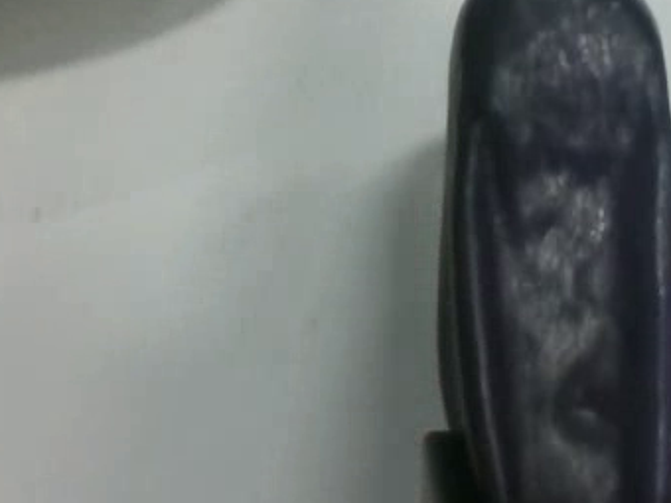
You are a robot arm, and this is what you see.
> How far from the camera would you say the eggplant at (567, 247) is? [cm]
approximately 16.1 cm
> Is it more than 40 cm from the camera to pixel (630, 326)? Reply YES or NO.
NO
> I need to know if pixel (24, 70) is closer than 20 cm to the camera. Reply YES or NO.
NO
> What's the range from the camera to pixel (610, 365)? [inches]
approximately 6.2 in
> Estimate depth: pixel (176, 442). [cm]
approximately 24.1 cm
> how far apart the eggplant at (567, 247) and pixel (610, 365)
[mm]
approximately 17 mm
